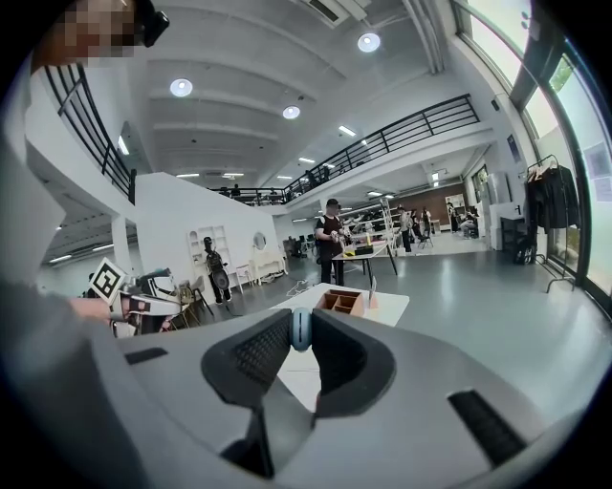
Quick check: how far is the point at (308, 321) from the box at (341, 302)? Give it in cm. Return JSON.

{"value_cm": 63.9}

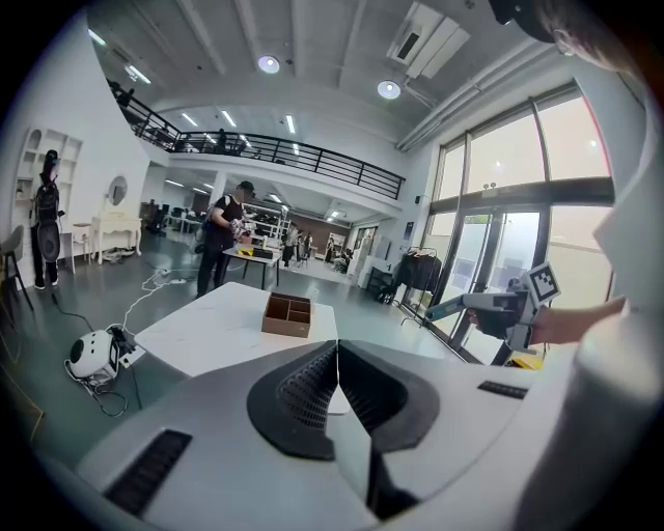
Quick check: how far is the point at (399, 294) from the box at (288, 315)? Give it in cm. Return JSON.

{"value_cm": 371.2}

